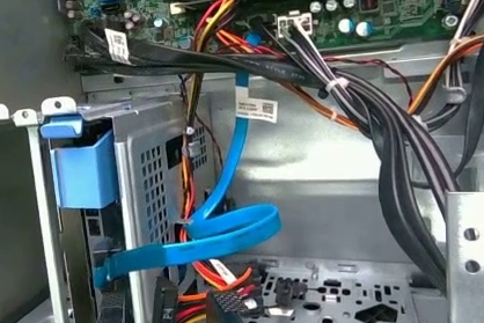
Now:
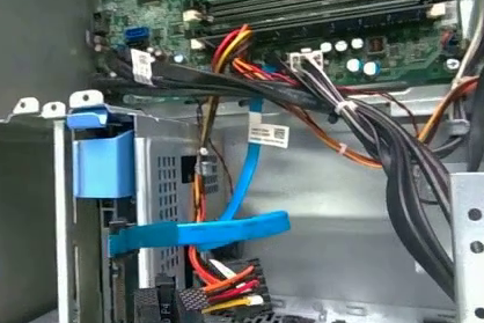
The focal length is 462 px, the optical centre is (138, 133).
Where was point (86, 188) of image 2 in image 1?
[68, 197]
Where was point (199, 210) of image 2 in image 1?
[189, 193]
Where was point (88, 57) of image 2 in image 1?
[62, 23]
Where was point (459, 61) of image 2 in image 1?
[458, 18]
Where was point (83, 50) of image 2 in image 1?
[56, 17]
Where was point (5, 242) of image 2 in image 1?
out of view
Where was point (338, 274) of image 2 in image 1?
[330, 235]
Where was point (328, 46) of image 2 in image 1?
[317, 6]
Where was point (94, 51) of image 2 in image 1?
[67, 17]
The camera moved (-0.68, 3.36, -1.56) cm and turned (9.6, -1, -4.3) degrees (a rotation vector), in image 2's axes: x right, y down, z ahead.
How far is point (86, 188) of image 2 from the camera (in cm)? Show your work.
Same point in image 1: (68, 197)
Lens distortion: small
Without the rotation = (68, 197) rotated by (-9.6, 1, 4.3) degrees = (66, 273)
Disparity in y = 273 - 188 = 85 px
Pixels from centre = 273 - 133 = 140 px
Depth = (focal length × move down - pixels from centre × move ahead) / disparity = (462 × 3.36 - 140 × (-1.56)) / 85 = (1552.32 - (-218.4)) / 85 = 1770.72 / 85 = 20.8 cm
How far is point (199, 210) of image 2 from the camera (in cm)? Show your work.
Same point in image 1: (189, 193)
Lens distortion: small
Without the rotation = (189, 193) rotated by (-9.6, 1, 4.3) degrees = (191, 279)
Disparity in y = 279 - 210 = 69 px
Pixels from centre = 279 - 133 = 146 px
Depth = (focal length × move down - pixels from centre × move ahead) / disparity = (462 × 3.36 - 146 × (-1.56)) / 69 = (1552.32 - (-227.76)) / 69 = 1780.08 / 69 = 25.8 cm
